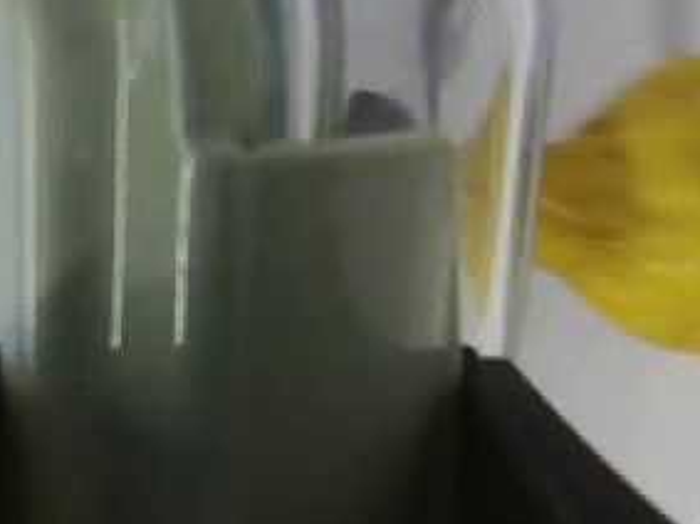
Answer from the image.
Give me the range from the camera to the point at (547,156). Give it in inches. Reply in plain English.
11.6 inches or so.

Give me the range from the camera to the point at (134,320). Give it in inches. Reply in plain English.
3.7 inches or so.

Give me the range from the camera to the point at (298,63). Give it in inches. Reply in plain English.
3.6 inches or so.

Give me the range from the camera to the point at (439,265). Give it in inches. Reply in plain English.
4.0 inches or so.

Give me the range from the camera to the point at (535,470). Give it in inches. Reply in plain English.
3.7 inches or so.

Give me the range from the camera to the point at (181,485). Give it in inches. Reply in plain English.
3.7 inches or so.

